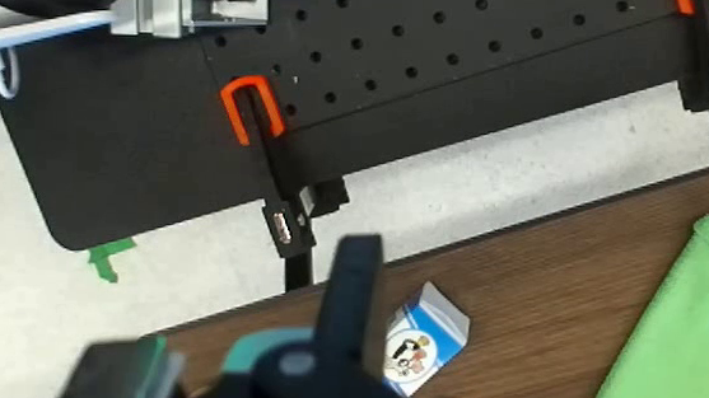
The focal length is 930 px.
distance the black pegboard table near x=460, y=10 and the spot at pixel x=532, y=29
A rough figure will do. About 5 cm.
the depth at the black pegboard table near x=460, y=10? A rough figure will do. About 56 cm.
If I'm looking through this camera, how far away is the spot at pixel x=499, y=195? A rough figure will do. About 132 cm.
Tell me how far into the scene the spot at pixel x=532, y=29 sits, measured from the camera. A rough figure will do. About 55 cm.
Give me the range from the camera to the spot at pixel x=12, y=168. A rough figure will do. About 152 cm.
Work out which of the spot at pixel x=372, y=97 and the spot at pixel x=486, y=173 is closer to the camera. The spot at pixel x=372, y=97.
